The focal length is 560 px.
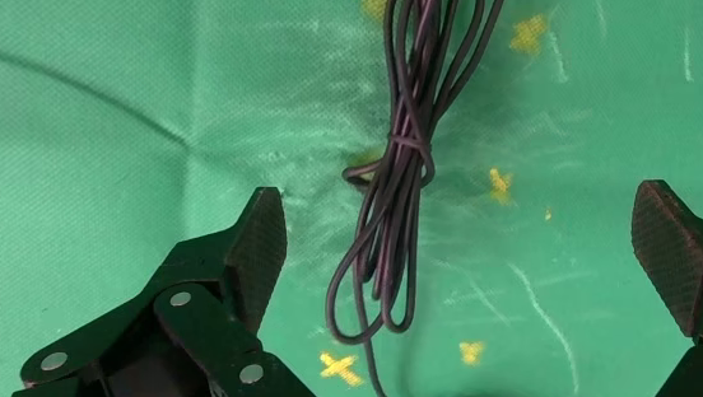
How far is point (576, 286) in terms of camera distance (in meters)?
0.236

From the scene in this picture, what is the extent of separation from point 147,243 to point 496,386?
16.0 cm

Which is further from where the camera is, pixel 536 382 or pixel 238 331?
pixel 536 382

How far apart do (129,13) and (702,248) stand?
0.168 meters

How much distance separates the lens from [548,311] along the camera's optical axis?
0.783ft

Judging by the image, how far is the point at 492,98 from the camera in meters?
0.198

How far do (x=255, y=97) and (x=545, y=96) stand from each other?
10.5cm

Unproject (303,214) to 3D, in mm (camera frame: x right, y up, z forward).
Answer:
(-17, -6, 206)

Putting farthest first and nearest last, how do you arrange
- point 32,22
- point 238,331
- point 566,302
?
point 566,302
point 32,22
point 238,331

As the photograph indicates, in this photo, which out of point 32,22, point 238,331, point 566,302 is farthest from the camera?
point 566,302

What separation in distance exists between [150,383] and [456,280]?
14.5cm

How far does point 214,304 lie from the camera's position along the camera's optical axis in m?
0.102

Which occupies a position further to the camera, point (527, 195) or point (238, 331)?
point (527, 195)

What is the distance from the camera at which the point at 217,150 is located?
19.3 centimetres

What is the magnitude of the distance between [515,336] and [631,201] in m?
0.077

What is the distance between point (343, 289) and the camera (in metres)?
0.221

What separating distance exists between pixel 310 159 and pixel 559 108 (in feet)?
0.314

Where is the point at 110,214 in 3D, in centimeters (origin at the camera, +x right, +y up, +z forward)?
(-8.0, -0.5, 19.7)

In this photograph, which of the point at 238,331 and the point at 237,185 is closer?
the point at 238,331

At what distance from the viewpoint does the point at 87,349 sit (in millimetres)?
98

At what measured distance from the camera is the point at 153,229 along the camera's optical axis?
20.0 centimetres

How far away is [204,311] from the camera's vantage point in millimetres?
101

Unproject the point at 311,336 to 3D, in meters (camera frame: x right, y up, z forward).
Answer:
(-0.015, -0.055, 0.226)
